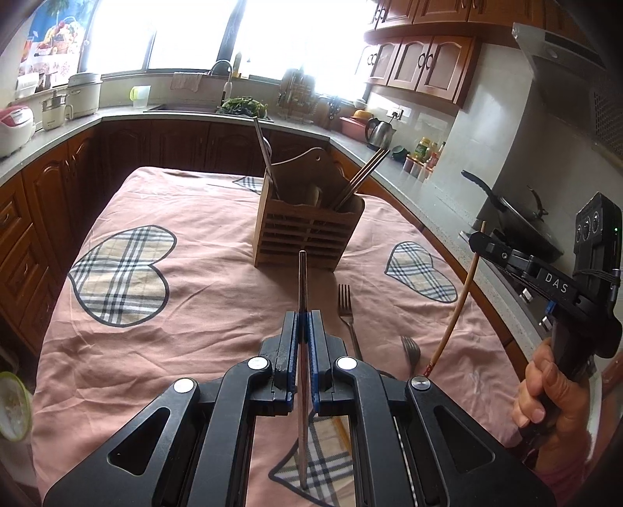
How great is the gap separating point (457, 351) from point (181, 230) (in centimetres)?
52.0

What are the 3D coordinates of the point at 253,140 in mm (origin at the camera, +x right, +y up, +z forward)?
(-268, 660, 1252)

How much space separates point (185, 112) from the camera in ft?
3.600

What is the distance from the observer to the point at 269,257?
37.0 centimetres

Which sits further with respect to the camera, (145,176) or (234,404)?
(145,176)

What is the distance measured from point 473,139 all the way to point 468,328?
84.3 cm

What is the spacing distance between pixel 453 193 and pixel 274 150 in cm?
99.8

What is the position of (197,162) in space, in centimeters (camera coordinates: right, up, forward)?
(-60.2, 54.8, 124.4)

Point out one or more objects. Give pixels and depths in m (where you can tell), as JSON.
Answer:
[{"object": "wok", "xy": [514, 218]}, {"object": "wooden utensil holder", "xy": [307, 229], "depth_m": 0.350}, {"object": "metal chopstick", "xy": [303, 280]}, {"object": "pink heart-patterned cloth", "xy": [156, 311], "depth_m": 0.250}, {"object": "kitchen counter", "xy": [420, 195], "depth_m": 0.849}]

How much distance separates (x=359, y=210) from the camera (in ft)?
1.140

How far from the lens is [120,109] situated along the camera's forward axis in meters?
1.048

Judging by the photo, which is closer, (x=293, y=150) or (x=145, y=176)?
(x=145, y=176)

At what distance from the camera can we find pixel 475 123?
0.713 m

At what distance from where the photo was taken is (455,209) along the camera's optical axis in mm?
862

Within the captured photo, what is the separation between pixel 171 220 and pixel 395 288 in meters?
0.435

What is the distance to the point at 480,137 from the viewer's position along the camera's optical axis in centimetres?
70.5

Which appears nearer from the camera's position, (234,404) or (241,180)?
(234,404)

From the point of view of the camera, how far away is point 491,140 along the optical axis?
0.653 metres
